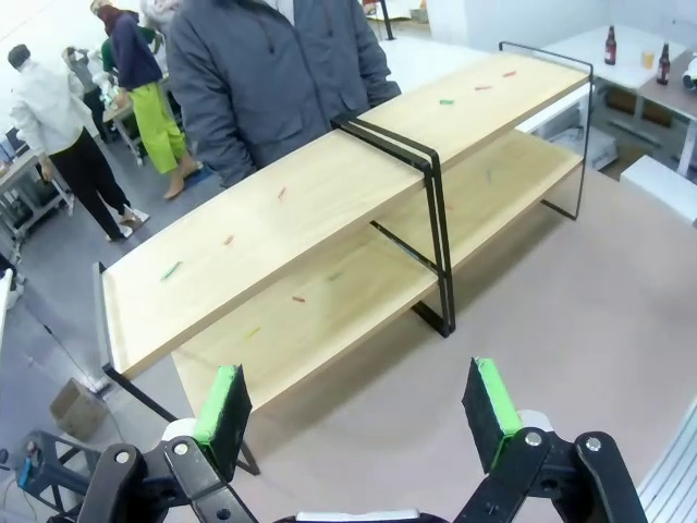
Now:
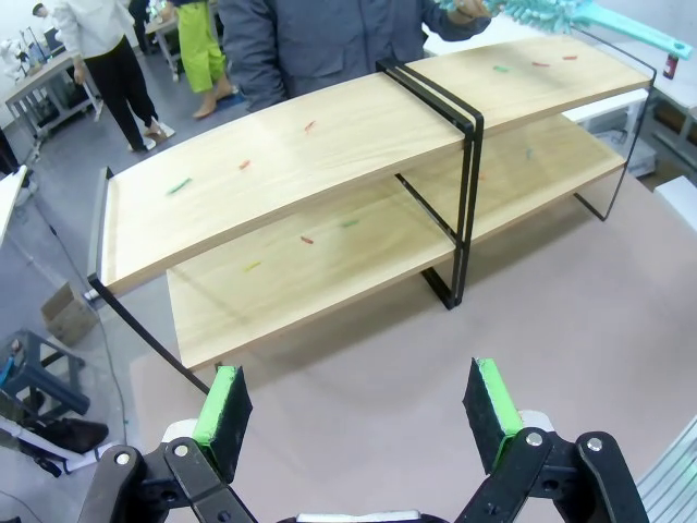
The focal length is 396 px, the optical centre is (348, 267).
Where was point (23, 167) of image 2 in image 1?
[9, 270]
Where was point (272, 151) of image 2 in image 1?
[252, 223]
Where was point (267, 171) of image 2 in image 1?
[250, 243]
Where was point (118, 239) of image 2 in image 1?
[123, 328]
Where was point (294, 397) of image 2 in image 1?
[315, 449]
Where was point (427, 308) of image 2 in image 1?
[424, 341]
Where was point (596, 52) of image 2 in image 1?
[533, 62]
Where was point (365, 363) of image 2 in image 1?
[376, 404]
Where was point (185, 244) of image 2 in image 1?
[188, 323]
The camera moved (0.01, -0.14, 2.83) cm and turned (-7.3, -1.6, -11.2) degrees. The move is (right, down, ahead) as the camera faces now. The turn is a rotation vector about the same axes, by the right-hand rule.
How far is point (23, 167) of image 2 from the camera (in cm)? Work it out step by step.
In image 1: (9, 270)
Lens distortion: too large to triangulate
Estimated depth ≈ 129.3 cm
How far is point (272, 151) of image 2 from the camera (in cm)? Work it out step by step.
In image 1: (252, 223)
Lens distortion: small
Corrected for the turn = (252, 223) rotated by (7.3, 1.6, 11.2) degrees = (277, 154)
Shift in x = 277 - 272 = 5 px, too small to triangulate
Estimated depth ≈ 41.3 cm
